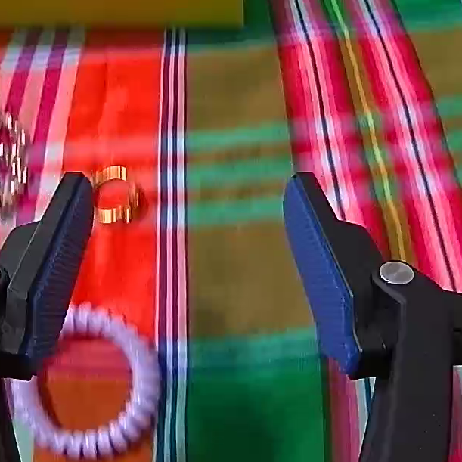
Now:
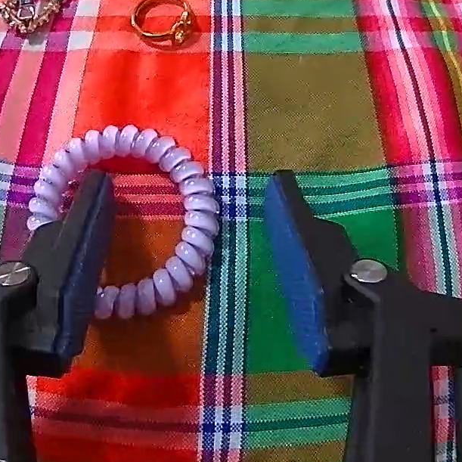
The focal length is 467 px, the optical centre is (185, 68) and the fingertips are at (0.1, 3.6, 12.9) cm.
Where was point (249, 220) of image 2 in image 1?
[189, 381]
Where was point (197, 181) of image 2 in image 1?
[143, 354]
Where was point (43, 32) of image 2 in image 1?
[12, 209]
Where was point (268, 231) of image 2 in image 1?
[204, 388]
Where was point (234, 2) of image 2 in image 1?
[178, 173]
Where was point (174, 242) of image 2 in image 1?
[123, 402]
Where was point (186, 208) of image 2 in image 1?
[133, 376]
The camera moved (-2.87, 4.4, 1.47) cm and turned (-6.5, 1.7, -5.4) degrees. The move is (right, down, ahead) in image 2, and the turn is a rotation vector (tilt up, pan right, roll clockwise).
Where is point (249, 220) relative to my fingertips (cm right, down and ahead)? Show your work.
Same point in image 1: (189, 381)
Lens distortion: large, but it has little effect on this depth
Without the rotation = (189, 381) rotated by (6.5, -1.7, 5.4) degrees = (150, 308)
Shift in x = 150 - 249 = -99 px
Pixels from centre = 150 - 185 = -35 px
Depth = (focal length × move right - pixels from centre × move ahead) / shift = (467 × (-2.87) - (-35) × 1.47) / (-99) = (-1340.29 - (-51.45)) / (-99) = -1288.84 / (-99) = 13.0 cm
Right of the camera ≈ 1.9 cm
Down from the camera ≈ 4.4 cm
Offset = (right, down, depth) - fingertips = (1.9, 4.4, 13.0) - (0.1, 3.6, 12.9) = (1.8, 0.8, 0.1) cm
Would the fingertips close on that exact spot? yes
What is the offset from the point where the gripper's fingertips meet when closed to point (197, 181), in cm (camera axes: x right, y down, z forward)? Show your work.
Same point in image 1: (143, 354)
Lens distortion: too large to triangulate
Depth by eye ≈ 12.2 cm
Right of the camera = (x - centre x) × depth / focal length = (197 - 185) × 12.2 / 467 = 0.3 cm
Down from the camera = (y - centre y) × depth / focal length = (181 - 68) × 12.2 / 467 = 3.0 cm
Offset = (right, down, depth) - fingertips = (0.3, 3.0, 12.2) - (0.1, 3.6, 12.9) = (0.2, -0.6, -0.7) cm
Would the fingertips close on that exact spot? yes
